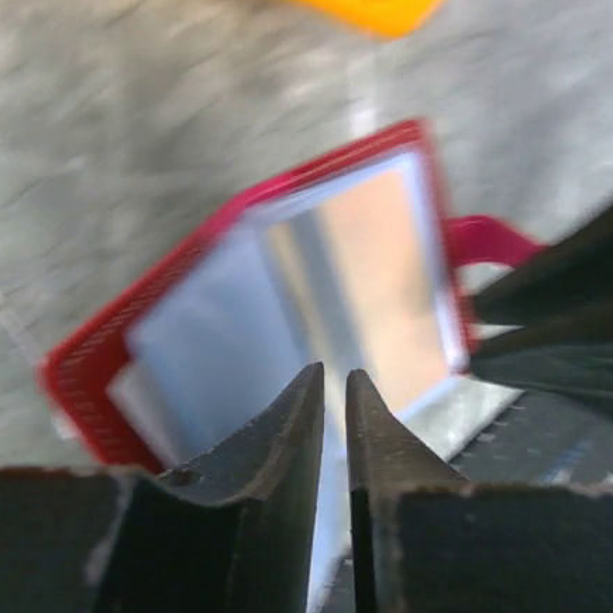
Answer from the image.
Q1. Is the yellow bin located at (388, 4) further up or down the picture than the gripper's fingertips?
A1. In the picture, the yellow bin located at (388, 4) appears further up.

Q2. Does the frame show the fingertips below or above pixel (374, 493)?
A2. The fingertips appear above pixel (374, 493) in the frame.

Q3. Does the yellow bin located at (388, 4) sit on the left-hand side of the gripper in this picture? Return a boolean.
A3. False

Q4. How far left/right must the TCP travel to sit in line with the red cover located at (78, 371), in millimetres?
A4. The left/right gap between the gripper fingers and the red cover located at (78, 371) measures 64 mm left.

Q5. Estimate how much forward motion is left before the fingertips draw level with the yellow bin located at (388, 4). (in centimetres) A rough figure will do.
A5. Only counting the approach direction, the yellow bin located at (388, 4) is forward of the fingertip plane by 7 cm.

